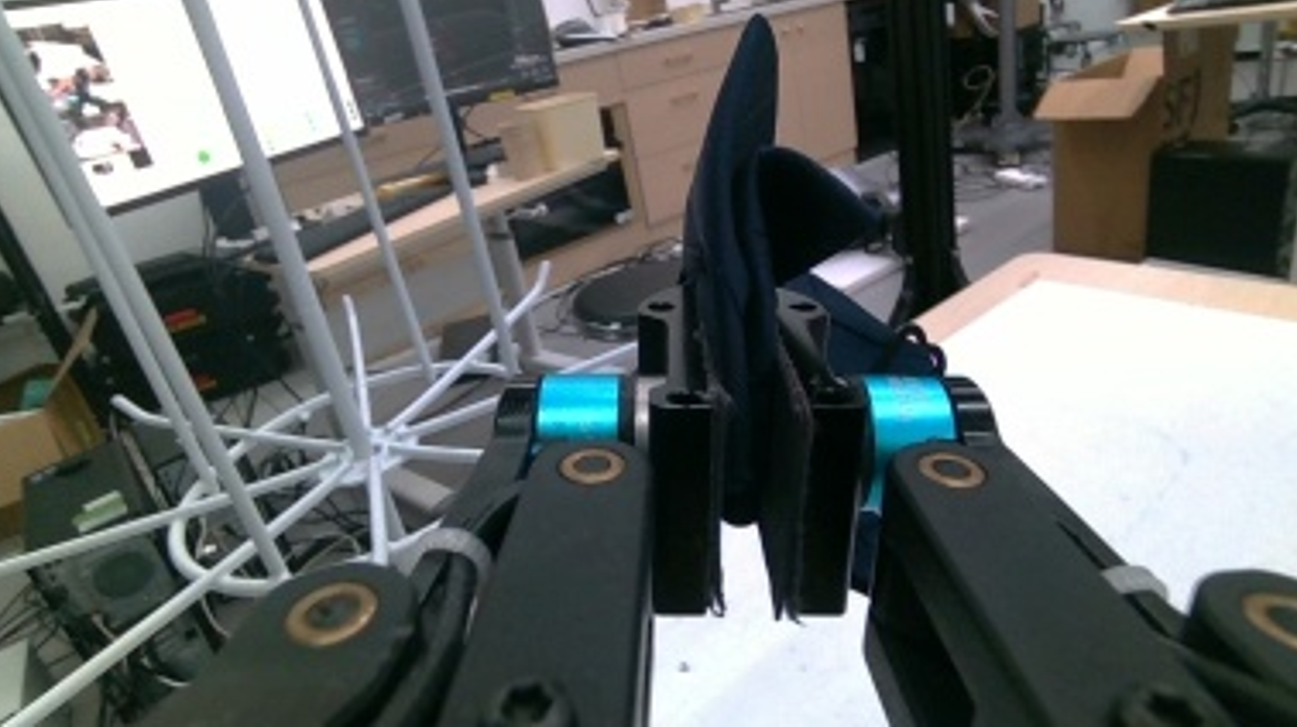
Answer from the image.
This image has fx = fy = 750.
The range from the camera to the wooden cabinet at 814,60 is 3358 mm.
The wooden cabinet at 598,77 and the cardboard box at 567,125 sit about 1163 mm from each other.
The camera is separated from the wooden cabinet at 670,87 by 2942 mm.
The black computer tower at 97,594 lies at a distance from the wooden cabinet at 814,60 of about 3151 mm.
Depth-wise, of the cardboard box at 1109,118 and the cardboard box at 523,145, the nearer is the cardboard box at 523,145.
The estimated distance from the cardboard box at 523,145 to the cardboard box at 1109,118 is 1536 mm.
